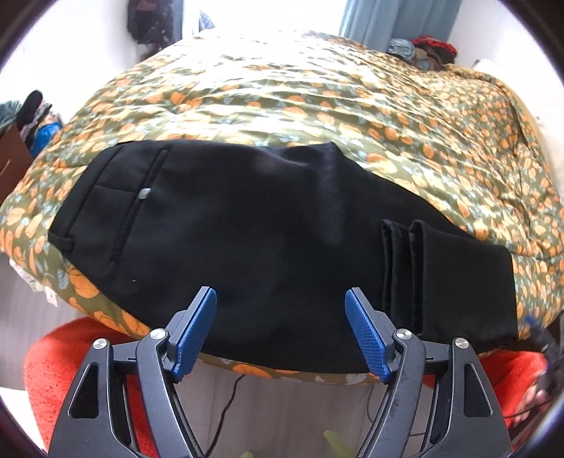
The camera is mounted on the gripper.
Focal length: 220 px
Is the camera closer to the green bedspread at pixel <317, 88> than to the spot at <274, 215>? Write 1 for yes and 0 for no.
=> 0
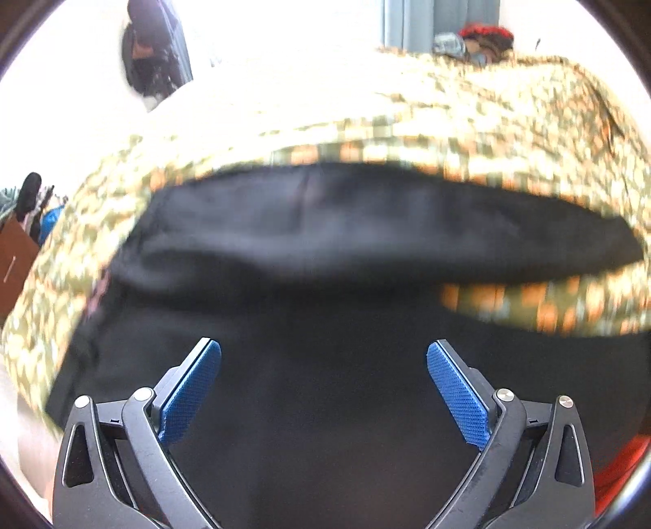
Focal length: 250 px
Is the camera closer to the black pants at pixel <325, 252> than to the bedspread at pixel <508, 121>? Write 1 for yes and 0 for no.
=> 1
